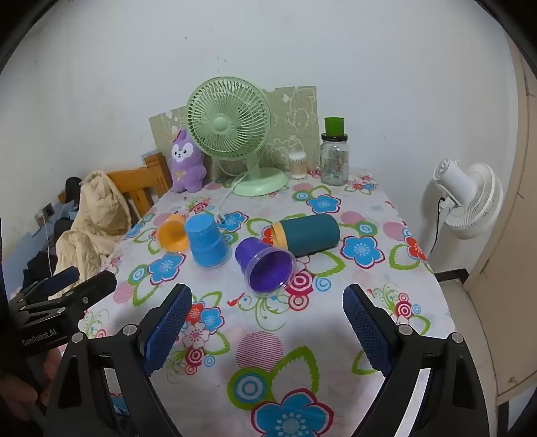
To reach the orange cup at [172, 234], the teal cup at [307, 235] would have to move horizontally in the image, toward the left.
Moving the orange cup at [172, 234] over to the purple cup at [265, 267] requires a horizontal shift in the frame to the right.
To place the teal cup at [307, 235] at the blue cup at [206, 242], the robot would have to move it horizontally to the left in the image.
